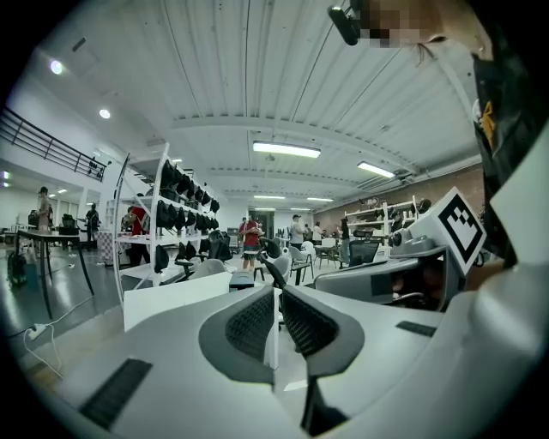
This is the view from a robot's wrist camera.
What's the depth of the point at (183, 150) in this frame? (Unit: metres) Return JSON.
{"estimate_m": 2.39}
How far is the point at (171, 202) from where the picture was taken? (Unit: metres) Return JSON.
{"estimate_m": 1.21}
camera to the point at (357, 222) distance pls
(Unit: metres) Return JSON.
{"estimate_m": 4.46}
